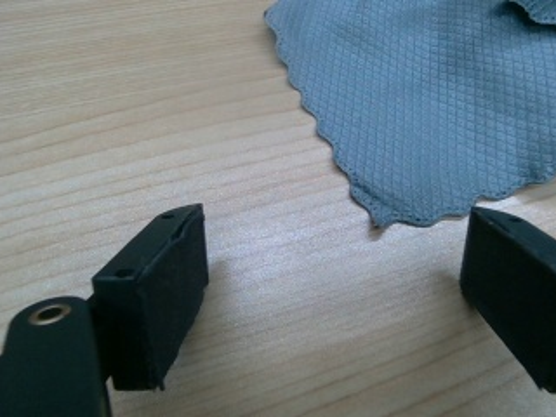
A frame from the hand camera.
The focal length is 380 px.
Give the depth of the cloth @ (468, 96) relative to the camera.
0.135 m

How far are pixel (49, 358) and the cloth @ (468, 96) from each other?
0.145 m

Tell me how far into the scene pixel (218, 251) sits, measured from the camera.
0.110 m

What distance is pixel (291, 273) from the camera at?
0.105 m

